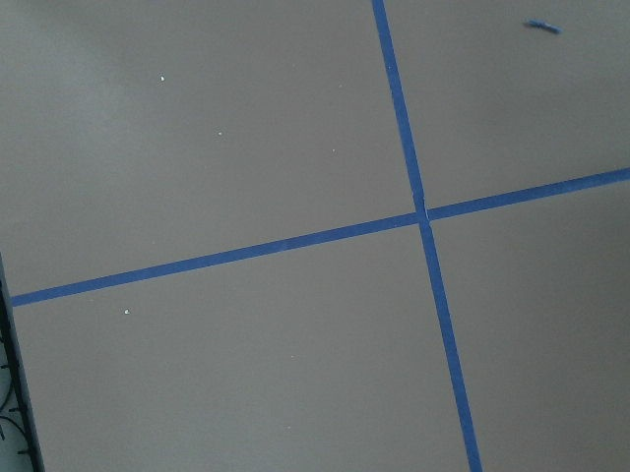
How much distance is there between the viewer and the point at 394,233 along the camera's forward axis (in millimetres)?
388

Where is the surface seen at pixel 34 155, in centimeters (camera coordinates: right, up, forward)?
(-26.2, 7.8, 42.7)

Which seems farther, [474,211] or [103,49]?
[103,49]

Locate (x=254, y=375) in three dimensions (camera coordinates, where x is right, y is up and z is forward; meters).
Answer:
(-0.054, -0.120, 0.404)

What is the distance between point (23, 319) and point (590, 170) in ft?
1.699

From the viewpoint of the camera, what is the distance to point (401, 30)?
38.6cm

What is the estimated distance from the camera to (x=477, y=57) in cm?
37.9

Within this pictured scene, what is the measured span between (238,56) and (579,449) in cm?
43.8

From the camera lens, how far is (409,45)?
0.385 m

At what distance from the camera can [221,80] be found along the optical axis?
15.95 inches

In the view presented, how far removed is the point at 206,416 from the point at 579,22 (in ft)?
1.506

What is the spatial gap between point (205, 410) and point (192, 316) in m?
0.085

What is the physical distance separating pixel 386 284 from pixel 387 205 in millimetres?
68

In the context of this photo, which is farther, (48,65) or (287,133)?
(48,65)

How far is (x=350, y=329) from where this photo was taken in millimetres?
393

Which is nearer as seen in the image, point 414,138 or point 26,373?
point 414,138

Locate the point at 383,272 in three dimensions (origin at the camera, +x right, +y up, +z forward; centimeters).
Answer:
(5.8, -2.9, 38.9)

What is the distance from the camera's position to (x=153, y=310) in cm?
41.5

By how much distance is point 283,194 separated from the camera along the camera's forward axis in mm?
399

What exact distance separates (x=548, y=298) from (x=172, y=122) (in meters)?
0.355

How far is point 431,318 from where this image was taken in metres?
0.385
